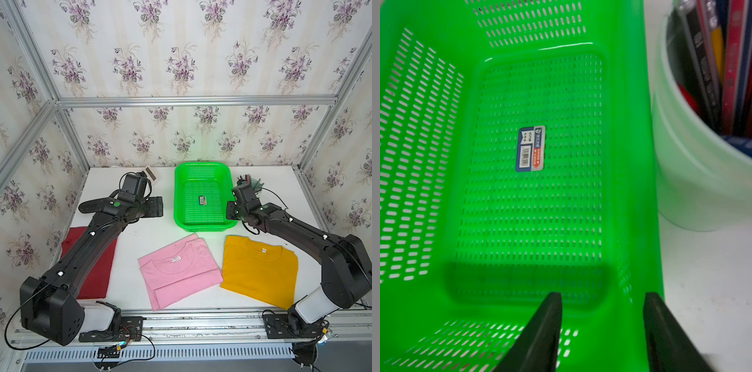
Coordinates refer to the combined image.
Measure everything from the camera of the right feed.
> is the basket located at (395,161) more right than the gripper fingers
no
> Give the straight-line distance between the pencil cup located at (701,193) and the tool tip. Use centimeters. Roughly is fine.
approx. 7 centimeters
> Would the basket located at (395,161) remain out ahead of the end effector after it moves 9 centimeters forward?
yes
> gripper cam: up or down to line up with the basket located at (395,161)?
up
